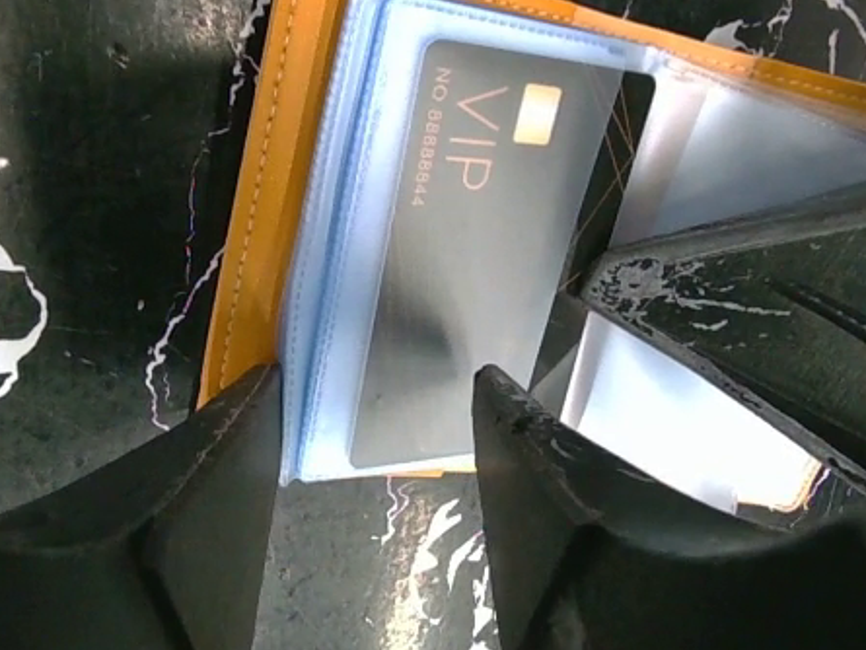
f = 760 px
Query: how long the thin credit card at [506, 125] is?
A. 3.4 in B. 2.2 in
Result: A.
